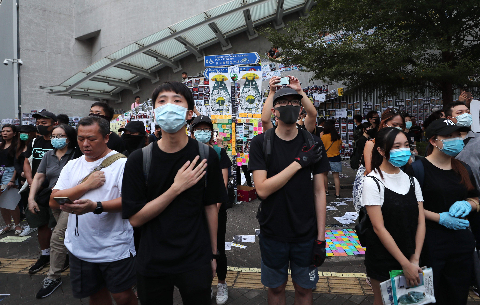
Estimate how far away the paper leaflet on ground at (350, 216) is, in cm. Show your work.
Edge pixels: (343, 215), (358, 216)
True span ≈ 29.4 cm
Span in the image = √((358 − 343)² + (216 − 215)²) = 15 px
Focal length ≈ 270 px
Depth = focal length × true span ÷ span in the image = 270 × 29.4 ÷ 15 = 529.2 cm
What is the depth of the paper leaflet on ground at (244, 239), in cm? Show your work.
Edge pixels: (233, 238), (255, 238)
True span ≈ 37.4 cm
Span in the image = 255 − 233 = 22 px
Depth = focal length × true span ÷ span in the image = 270 × 37.4 ÷ 22 = 459.0 cm
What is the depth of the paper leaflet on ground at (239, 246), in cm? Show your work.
Edge pixels: (231, 244), (246, 247)
True span ≈ 24.3 cm
Span in the image = √((246 − 231)² + (247 − 244)²) = 15 px
Depth = focal length × true span ÷ span in the image = 270 × 24.3 ÷ 15 = 437.4 cm
